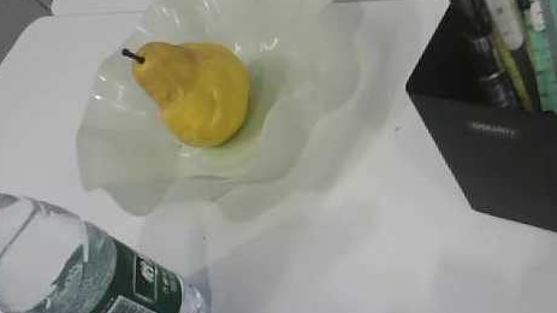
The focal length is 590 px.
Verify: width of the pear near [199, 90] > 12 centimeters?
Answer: No.
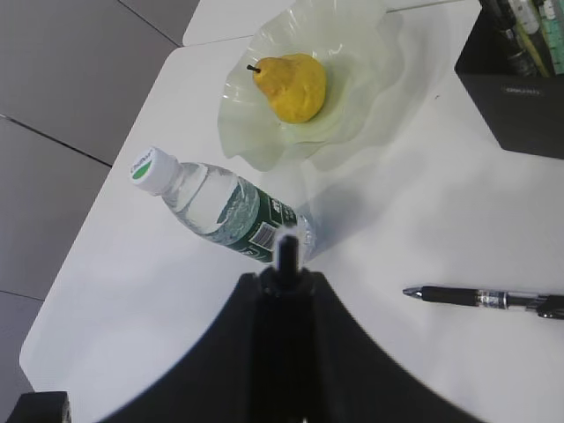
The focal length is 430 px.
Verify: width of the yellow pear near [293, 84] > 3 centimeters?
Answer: Yes.
